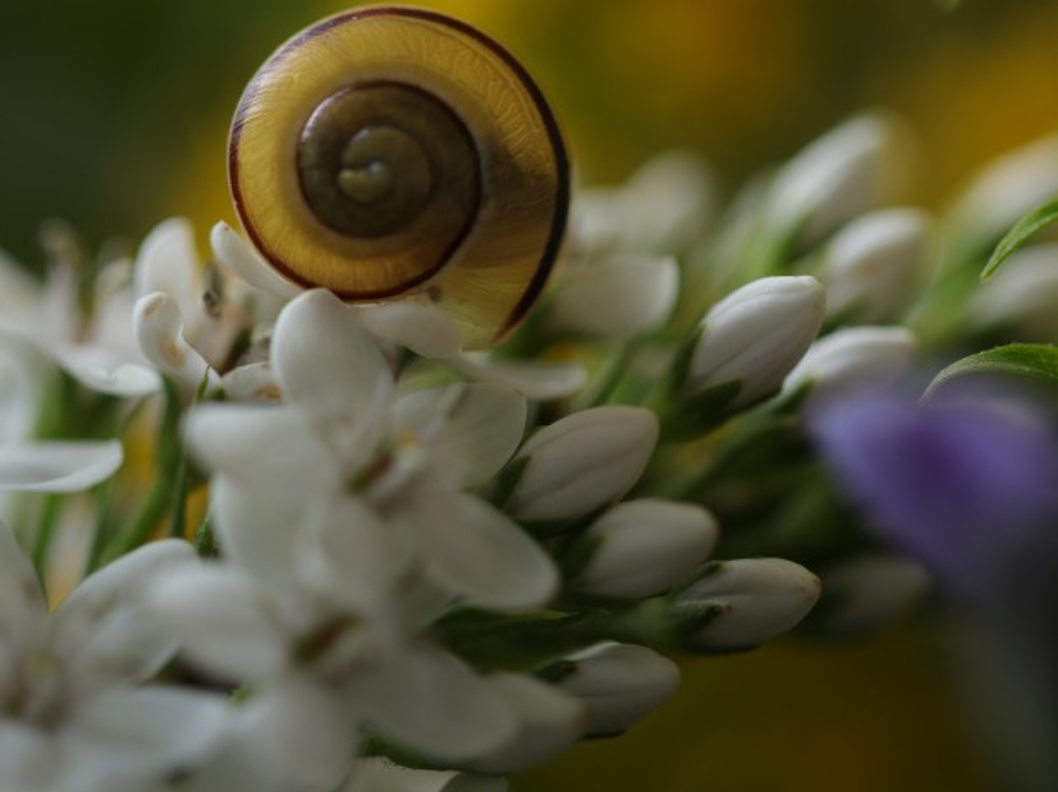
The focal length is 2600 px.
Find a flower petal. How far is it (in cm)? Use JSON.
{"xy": [40, 467], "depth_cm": 8.4}
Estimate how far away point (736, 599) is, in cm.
8.0
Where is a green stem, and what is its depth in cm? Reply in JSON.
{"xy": [162, 482], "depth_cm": 8.6}
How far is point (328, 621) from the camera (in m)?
0.071
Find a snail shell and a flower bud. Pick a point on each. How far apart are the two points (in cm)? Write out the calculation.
Snail shell: pixel (403, 165), depth: about 7.7 cm
Flower bud: pixel (583, 463), depth: about 8.0 cm
Offset in the image plane: about 1.1 cm
Depth offset = 8.0 - 7.7 = 0.3 cm
Total distance = sqrt(offset in the image plane^2 + depth offset^2) = sqrt(1.1^2 + 0.3^2) = 1.1 cm
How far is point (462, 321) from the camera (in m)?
0.081
